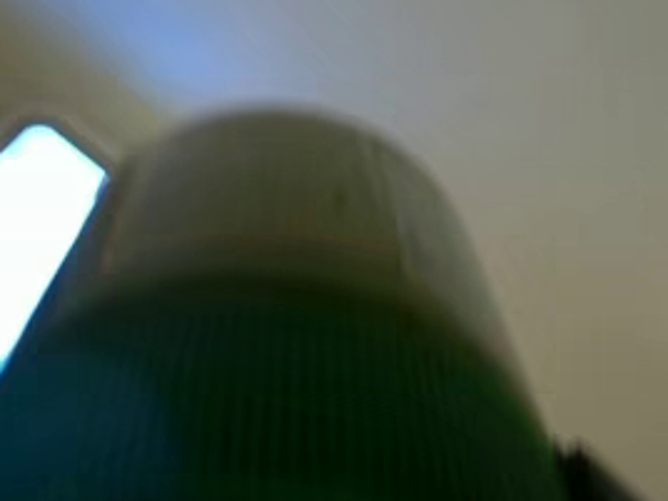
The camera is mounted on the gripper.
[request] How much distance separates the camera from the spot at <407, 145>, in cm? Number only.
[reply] 32.2
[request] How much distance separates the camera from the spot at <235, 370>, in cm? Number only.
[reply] 6.7
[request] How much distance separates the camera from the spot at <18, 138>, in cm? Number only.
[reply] 32.9
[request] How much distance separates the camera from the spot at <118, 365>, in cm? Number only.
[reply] 6.8
